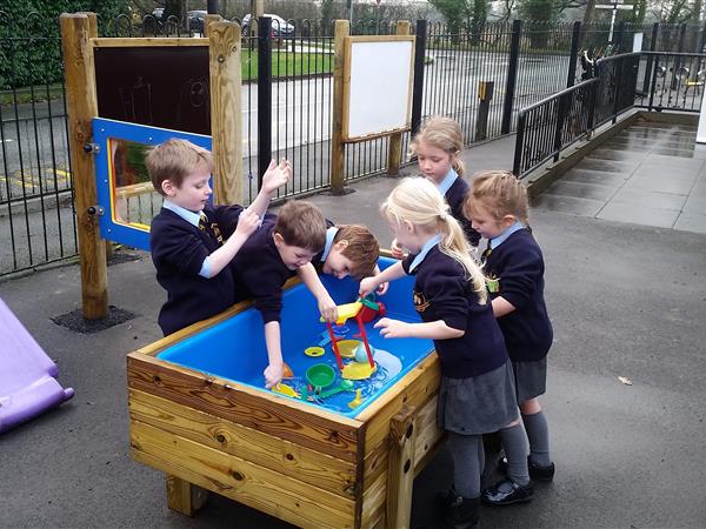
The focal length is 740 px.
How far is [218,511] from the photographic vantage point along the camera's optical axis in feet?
10.3

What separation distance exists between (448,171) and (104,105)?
8.07 ft

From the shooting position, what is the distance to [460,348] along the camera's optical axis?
2828 mm

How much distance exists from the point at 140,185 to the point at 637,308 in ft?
12.5

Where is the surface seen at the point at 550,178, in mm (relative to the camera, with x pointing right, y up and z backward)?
(2528, 1111, -9606)

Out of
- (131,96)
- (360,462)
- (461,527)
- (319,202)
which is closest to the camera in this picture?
(360,462)

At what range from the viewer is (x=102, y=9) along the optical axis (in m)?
19.4

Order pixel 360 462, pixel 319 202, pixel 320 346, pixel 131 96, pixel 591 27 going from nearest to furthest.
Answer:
1. pixel 360 462
2. pixel 320 346
3. pixel 131 96
4. pixel 319 202
5. pixel 591 27

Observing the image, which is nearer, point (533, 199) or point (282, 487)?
point (282, 487)

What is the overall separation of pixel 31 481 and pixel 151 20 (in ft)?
12.8

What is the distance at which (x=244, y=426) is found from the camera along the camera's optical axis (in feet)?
8.35

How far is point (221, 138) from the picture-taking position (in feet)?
14.1

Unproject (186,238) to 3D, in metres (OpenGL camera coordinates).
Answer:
(-0.68, 0.11, -3.00)

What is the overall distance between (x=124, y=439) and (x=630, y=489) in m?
2.44

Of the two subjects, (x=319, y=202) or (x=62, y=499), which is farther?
(x=319, y=202)

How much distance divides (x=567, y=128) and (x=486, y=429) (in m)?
8.39

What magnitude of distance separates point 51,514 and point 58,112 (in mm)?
14990

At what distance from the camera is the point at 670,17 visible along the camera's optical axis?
33.7m

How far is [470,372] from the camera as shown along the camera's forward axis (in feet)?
9.43

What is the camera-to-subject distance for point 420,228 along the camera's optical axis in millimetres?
2726

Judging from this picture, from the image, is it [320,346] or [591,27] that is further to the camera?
[591,27]

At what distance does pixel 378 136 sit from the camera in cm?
919

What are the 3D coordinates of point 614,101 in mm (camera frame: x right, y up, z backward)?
(4661, 2906, -13377)
